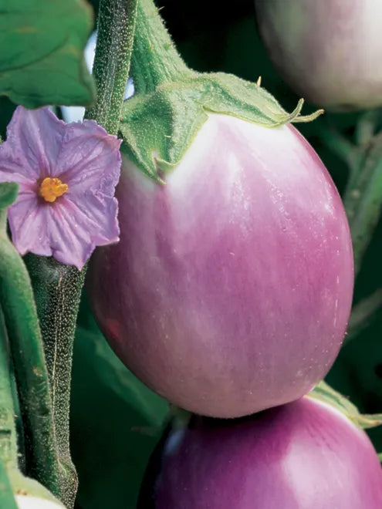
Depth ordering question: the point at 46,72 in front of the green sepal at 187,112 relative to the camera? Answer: yes
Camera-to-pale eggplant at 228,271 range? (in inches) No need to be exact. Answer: Depth: 16 inches.
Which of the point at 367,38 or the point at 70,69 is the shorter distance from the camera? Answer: The closer one is the point at 70,69.
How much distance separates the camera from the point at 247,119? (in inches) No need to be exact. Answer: 16 inches, roughly.
